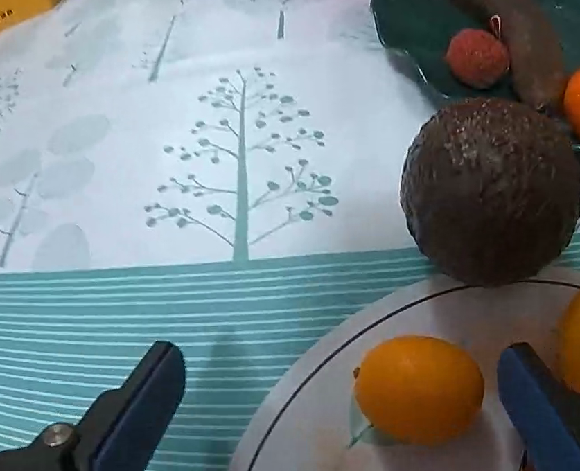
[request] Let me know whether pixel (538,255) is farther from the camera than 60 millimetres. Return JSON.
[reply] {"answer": true}
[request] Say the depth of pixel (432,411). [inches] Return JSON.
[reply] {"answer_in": 3.9}
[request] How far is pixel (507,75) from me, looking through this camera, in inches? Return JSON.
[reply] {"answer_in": 7.1}
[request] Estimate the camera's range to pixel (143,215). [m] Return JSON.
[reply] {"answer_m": 0.183}
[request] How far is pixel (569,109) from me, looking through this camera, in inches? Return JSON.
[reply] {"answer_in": 6.2}
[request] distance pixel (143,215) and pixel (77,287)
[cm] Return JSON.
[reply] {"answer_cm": 4.3}
